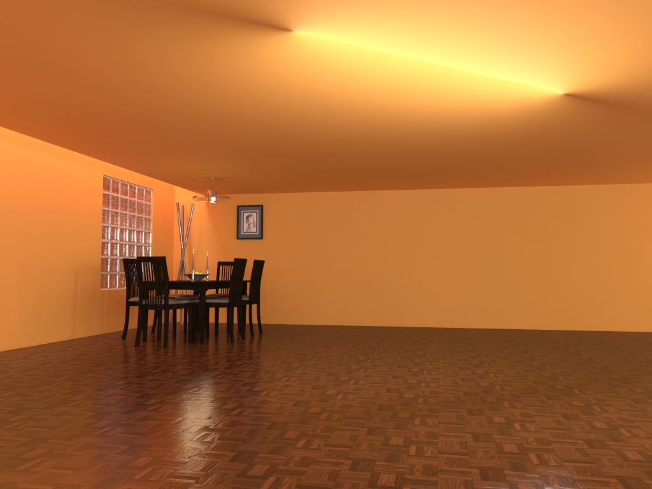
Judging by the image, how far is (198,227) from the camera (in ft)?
25.1

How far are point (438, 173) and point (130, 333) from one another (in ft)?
12.2

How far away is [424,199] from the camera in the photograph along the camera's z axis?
7060 mm

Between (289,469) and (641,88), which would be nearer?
(289,469)

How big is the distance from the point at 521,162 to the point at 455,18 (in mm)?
3291

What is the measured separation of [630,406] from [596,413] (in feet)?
0.90

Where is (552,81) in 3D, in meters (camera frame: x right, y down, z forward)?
(1.25, -0.90, 3.12)

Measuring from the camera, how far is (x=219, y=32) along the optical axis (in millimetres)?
2503

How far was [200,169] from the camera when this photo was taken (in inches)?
228

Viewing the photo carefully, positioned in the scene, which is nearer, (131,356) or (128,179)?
(131,356)

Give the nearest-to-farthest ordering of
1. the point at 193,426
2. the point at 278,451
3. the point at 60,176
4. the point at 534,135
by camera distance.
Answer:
the point at 278,451
the point at 193,426
the point at 534,135
the point at 60,176

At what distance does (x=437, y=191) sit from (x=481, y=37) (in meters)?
4.54

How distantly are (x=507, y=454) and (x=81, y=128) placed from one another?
3.63 m

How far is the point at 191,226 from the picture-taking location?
25.1ft

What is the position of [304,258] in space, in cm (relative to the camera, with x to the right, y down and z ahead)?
(-29, 18, 733)

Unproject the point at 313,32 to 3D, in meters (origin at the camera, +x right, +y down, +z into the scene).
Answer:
(-0.06, -0.94, 2.51)

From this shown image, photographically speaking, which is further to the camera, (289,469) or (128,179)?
(128,179)

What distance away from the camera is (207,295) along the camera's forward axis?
21.0 ft

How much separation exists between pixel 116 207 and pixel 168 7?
449 cm

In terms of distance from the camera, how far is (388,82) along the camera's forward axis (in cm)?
315

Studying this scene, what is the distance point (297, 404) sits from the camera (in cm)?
279

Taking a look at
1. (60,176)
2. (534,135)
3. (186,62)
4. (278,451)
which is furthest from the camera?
(60,176)

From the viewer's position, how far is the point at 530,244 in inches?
267
